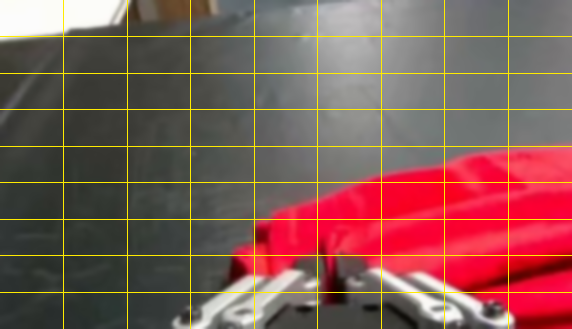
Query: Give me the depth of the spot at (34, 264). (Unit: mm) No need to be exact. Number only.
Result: 294
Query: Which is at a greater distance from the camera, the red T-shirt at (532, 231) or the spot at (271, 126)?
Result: spot at (271, 126)
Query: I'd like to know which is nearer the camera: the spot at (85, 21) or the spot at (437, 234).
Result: spot at (437, 234)
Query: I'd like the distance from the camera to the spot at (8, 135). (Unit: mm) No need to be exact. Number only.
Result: 416
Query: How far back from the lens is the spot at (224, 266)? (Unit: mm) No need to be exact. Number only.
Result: 279
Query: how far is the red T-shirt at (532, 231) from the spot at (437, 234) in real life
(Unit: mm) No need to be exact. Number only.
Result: 53
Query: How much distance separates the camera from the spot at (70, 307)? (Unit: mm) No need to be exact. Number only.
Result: 266
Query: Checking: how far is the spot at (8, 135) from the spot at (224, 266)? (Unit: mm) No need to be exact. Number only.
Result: 265
